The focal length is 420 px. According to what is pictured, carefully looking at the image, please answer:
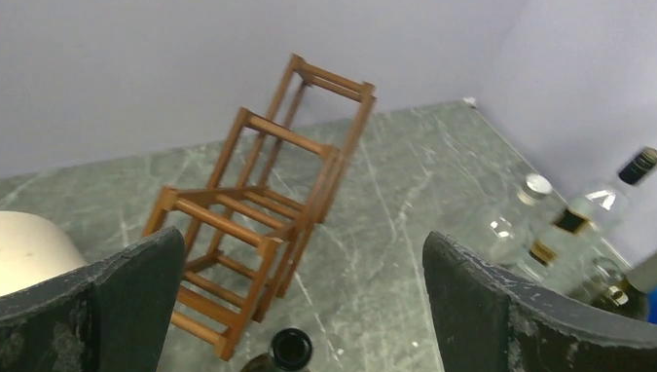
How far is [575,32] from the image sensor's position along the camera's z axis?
2.774 ft

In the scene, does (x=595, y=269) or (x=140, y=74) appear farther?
(x=140, y=74)

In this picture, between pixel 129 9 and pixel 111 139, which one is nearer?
pixel 129 9

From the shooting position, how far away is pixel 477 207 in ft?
2.693

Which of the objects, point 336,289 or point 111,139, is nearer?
point 336,289

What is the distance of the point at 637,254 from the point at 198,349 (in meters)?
0.836

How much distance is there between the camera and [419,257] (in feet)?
2.342

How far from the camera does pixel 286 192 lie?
2.467 ft

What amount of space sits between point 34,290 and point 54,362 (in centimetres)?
1.9

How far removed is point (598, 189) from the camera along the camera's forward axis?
1.971ft

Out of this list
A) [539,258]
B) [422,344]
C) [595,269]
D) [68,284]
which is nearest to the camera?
[68,284]

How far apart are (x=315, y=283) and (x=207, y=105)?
367mm

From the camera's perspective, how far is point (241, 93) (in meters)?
0.762

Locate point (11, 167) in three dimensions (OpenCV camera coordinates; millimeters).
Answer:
(-510, -30, 657)

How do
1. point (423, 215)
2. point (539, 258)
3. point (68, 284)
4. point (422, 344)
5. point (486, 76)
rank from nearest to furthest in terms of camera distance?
point (68, 284) → point (422, 344) → point (539, 258) → point (423, 215) → point (486, 76)

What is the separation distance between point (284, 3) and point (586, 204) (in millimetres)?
551

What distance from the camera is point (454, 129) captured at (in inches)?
38.53

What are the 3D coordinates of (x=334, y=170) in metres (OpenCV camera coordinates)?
(0.008, -0.021, 0.597)

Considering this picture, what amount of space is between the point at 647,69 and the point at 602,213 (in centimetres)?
33.9

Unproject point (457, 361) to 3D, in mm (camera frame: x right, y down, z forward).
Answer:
(35, 48, 114)

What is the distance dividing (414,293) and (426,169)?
29.1 cm

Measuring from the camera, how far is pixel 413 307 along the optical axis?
648mm

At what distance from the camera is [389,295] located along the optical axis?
65.3 cm
